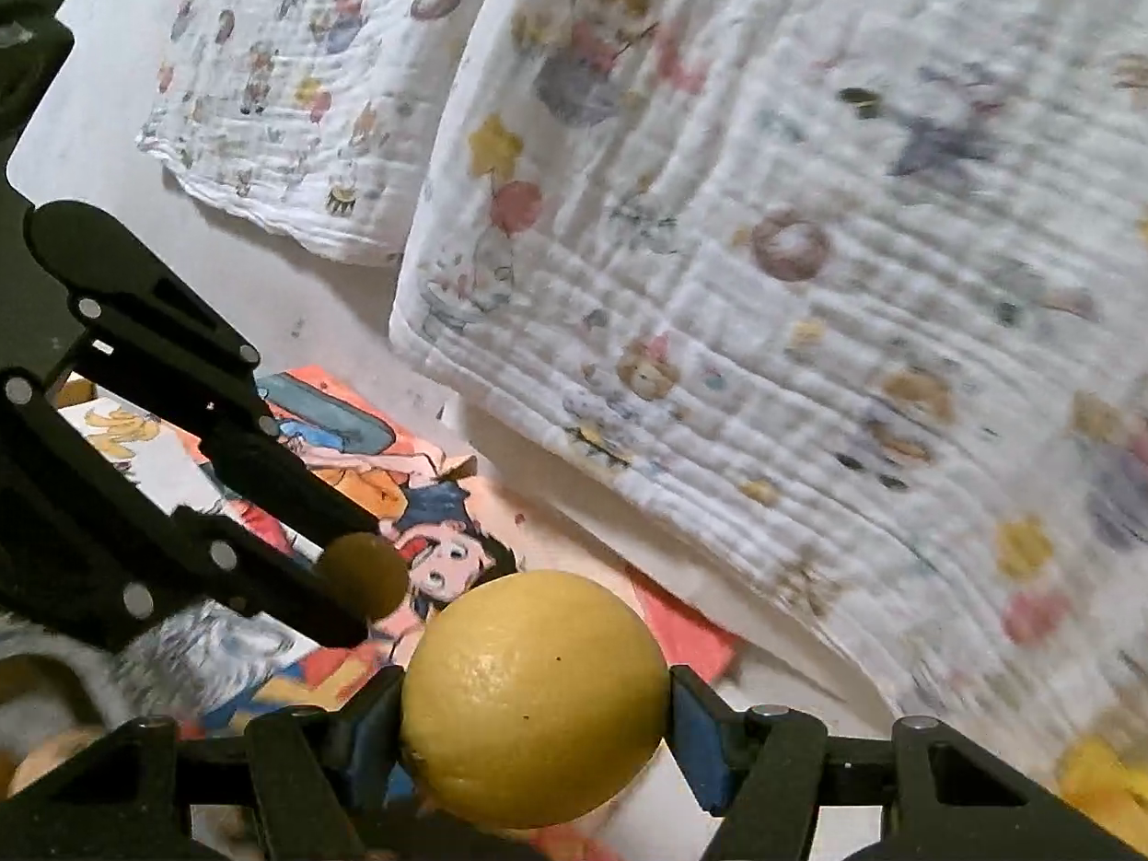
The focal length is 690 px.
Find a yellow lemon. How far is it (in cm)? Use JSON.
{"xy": [535, 698], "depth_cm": 11.8}
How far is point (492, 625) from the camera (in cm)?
12.8
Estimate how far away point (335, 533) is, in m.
0.196
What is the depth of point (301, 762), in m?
0.081
